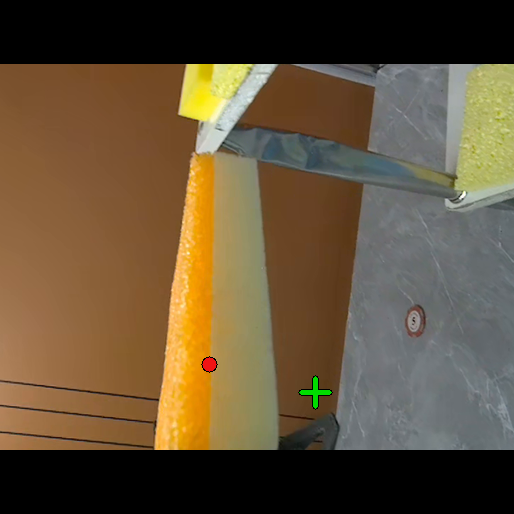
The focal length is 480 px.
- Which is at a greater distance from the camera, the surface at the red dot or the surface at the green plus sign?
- the surface at the green plus sign
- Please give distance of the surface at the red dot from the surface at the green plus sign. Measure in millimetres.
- 824 millimetres
